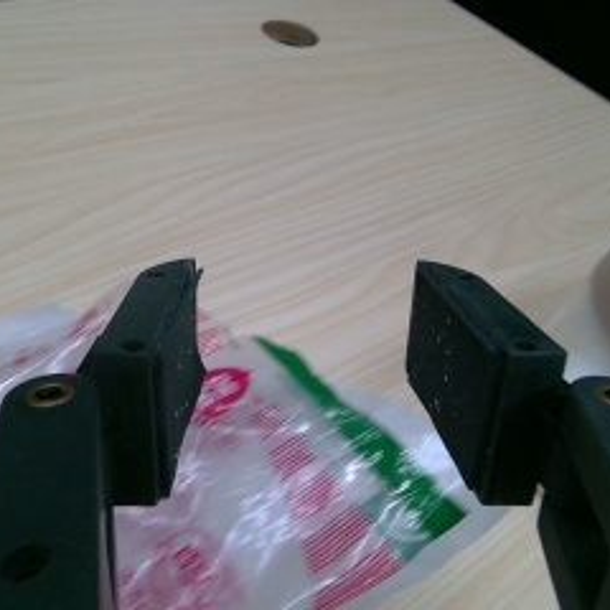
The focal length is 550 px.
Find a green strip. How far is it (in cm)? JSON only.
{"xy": [438, 514], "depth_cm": 14.8}
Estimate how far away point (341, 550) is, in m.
0.144
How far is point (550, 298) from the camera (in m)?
0.308
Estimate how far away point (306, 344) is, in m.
0.250
